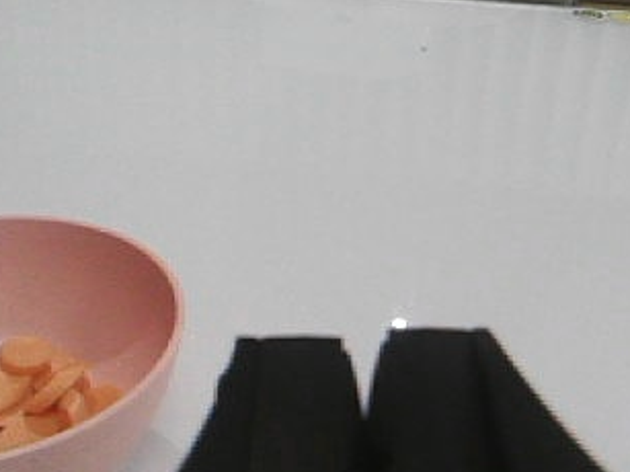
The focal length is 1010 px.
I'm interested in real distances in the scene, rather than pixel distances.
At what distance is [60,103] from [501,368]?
56.4 cm

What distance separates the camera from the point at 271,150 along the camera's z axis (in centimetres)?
59.3

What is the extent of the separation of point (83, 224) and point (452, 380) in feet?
1.012

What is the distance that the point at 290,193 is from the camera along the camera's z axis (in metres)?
0.549

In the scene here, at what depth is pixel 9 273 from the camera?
1.319 feet

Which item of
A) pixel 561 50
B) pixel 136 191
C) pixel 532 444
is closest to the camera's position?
pixel 532 444

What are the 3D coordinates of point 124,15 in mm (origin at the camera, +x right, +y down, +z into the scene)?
(-148, -171, 776)

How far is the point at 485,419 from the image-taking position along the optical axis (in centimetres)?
10.2

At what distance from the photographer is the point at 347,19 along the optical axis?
0.796 meters

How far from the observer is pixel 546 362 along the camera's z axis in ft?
1.434

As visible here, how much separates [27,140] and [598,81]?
15.39 inches

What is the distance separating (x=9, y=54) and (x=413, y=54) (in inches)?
11.33

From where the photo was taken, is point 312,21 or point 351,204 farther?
point 312,21

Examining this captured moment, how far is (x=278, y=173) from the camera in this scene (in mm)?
569

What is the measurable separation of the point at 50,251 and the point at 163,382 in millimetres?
90

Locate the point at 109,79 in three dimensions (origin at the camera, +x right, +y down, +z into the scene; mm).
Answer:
(-137, -105, 670)

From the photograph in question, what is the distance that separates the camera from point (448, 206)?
547mm

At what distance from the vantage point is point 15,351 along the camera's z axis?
1.267 feet

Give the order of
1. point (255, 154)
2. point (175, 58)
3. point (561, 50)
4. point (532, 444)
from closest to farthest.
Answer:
point (532, 444) < point (255, 154) < point (175, 58) < point (561, 50)

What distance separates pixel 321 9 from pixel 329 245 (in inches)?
14.16

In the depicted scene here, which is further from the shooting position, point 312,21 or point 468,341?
point 312,21

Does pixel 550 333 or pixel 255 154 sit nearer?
pixel 550 333

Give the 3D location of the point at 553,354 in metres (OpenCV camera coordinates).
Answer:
(0.103, 0.050, 0.441)
